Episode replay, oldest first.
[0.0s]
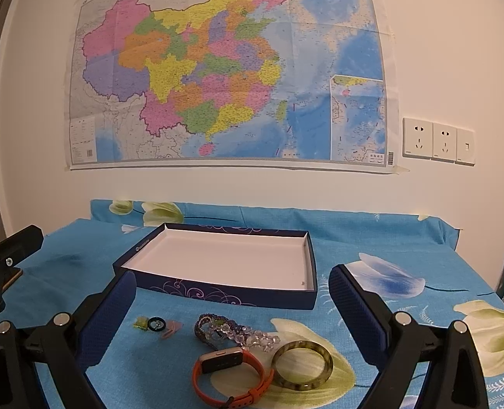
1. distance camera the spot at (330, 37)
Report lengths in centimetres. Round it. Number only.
41
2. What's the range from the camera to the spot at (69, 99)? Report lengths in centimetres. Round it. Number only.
55
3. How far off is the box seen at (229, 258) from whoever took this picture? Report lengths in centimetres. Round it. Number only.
40
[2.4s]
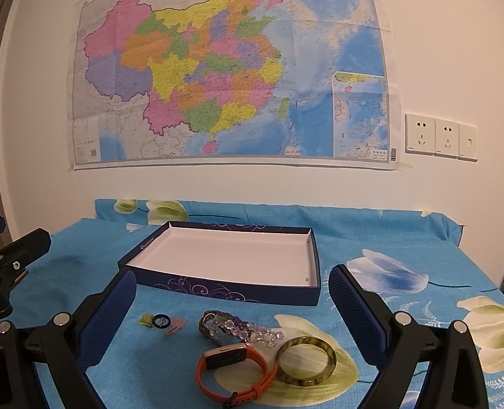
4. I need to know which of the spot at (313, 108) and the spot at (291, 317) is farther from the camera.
spot at (313, 108)
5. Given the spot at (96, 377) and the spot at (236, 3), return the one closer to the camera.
spot at (96, 377)
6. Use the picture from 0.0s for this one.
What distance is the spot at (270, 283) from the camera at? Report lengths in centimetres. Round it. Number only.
34
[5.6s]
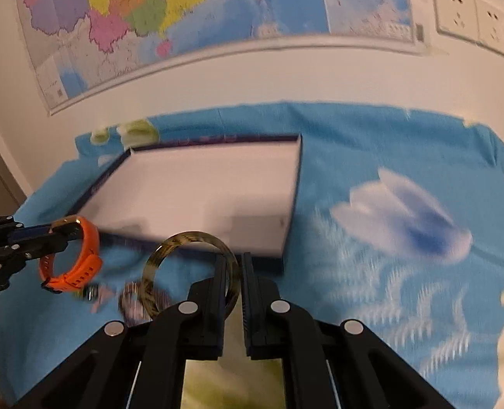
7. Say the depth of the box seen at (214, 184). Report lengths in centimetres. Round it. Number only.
30
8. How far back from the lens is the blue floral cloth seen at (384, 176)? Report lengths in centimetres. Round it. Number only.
25
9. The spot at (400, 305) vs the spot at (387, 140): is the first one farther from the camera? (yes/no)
No.
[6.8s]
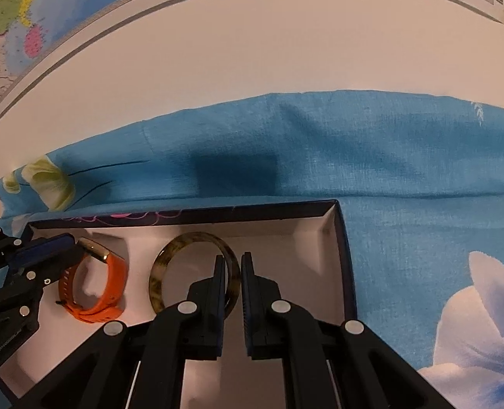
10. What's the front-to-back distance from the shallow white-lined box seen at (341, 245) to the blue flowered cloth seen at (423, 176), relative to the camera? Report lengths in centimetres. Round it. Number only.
6
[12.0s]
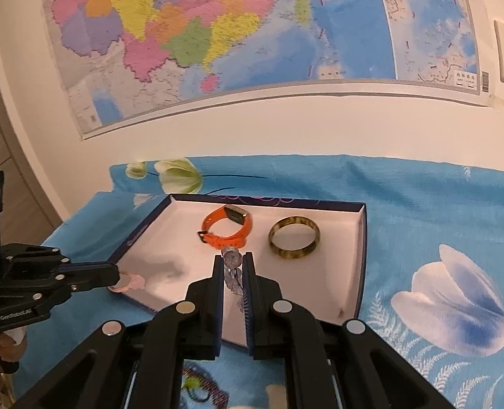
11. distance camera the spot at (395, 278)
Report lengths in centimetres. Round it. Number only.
20
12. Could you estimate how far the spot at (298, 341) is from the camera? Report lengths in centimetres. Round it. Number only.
6
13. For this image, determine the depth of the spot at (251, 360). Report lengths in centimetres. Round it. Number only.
17
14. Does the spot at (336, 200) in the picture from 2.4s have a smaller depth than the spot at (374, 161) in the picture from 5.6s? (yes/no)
No.
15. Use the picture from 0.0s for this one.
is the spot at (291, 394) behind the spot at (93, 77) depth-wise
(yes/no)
No.
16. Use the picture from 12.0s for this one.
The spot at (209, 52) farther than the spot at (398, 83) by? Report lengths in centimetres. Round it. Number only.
7
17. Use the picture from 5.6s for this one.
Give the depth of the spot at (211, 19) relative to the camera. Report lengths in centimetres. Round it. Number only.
29
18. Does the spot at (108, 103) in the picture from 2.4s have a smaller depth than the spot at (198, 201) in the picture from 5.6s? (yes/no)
No.
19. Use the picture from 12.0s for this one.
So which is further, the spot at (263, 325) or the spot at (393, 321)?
spot at (393, 321)
